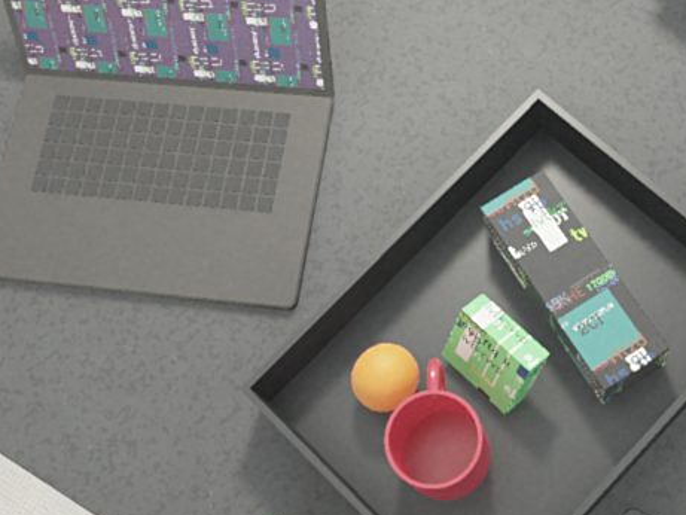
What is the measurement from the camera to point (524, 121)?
1.090 metres

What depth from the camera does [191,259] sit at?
1163 millimetres

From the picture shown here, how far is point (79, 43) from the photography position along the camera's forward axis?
4.017ft

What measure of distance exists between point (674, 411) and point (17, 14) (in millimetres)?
783

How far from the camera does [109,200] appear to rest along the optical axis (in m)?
1.202

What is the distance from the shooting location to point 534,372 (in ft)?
3.324

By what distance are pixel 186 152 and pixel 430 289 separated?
300mm

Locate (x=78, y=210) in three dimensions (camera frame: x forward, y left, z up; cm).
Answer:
(120.5, 27.4, 4.9)

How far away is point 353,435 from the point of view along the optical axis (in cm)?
108.3

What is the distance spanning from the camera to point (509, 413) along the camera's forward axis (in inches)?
41.70

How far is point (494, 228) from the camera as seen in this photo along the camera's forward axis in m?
1.047

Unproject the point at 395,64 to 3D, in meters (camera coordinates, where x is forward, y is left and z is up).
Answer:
(1.199, -0.055, 0.205)
